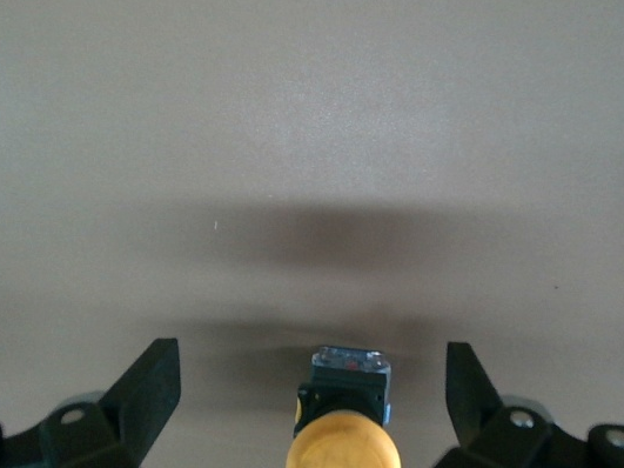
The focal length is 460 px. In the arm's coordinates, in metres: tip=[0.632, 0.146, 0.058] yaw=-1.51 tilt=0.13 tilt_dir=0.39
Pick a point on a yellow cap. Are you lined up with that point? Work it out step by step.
Yellow cap: at (340, 439)
Going straight down, the gripper lands at: (329, 308)
Offset right in the picture ≈ 0.009 m
Offset up in the picture ≈ -0.024 m
Picture right, in the arm's axes = (cos(yaw), sin(yaw)) = (cos(-1.51), sin(-1.51)) = (0.061, -0.998)
Picture up, in the arm's axes = (-sin(yaw), cos(yaw)) = (0.998, 0.061)
Move = offset right * picture right + offset up * picture up = 0.009 * (0.061, -0.998) + (-0.024) * (0.998, 0.061) = (-0.023, -0.010) m
Goal = tip + move = (0.632, 0.146) + (-0.023, -0.010) = (0.609, 0.136) m
Distance to move = sqrt((-0.023)^2 + (-0.010)^2) = 0.025 m
Lined up (within 0.02 m)? 0.025 >= 0.02, so no
